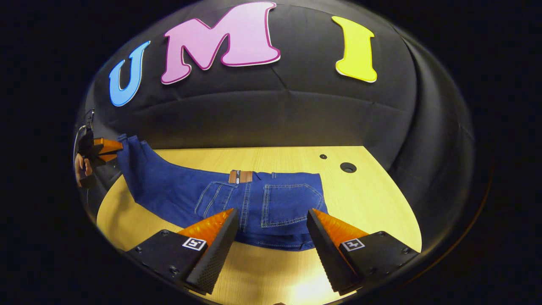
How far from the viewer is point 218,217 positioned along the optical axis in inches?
4.67

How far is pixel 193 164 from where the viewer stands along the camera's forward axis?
0.425m

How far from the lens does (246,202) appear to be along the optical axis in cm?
26.7

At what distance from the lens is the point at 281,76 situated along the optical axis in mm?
304

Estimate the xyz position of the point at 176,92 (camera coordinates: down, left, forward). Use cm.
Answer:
(-22.5, 29.7, 29.9)

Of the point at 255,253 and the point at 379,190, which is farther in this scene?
the point at 379,190

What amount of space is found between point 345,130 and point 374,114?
0.466 feet

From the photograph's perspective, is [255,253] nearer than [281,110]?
Yes

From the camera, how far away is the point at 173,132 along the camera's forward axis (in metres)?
0.414

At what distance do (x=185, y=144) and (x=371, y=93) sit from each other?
2.325 feet

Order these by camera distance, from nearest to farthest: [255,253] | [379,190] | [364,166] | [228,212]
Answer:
[228,212]
[255,253]
[379,190]
[364,166]

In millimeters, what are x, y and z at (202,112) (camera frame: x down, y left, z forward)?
(-154, 218, 369)

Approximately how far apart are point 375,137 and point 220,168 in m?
0.600

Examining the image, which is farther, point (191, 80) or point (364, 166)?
point (364, 166)

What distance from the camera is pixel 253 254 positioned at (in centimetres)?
17.8

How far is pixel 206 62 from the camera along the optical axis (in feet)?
0.807

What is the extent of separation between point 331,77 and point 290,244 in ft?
1.503

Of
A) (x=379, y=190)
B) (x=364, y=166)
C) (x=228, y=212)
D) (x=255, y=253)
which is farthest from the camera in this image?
(x=364, y=166)

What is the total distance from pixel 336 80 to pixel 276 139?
0.300m

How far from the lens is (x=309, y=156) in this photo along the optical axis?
444 mm

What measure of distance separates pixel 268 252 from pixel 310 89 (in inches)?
17.57

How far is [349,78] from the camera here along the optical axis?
287 millimetres

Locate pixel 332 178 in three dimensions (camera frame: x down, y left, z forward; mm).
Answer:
(73, -169, 346)
